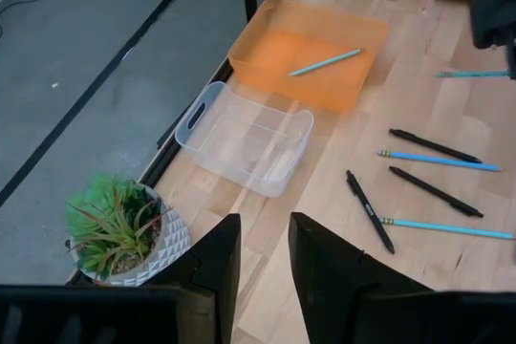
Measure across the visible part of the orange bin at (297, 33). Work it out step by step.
Physical span ≈ 26.0 cm
Edge pixels: (242, 32), (368, 69)
Apparent span = √((368 - 242)² + (69 - 32)²) = 131 px
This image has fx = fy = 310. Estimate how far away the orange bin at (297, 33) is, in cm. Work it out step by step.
Distance = focal length × physical span / apparent span = 310 × 26.0 / 131 = 61.5 cm
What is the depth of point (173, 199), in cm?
54.1
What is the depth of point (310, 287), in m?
0.083
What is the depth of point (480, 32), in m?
0.327
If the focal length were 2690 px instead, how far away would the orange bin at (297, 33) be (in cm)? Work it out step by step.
Distance = focal length × physical span / apparent span = 2690 × 26.0 / 131 = 533.9 cm
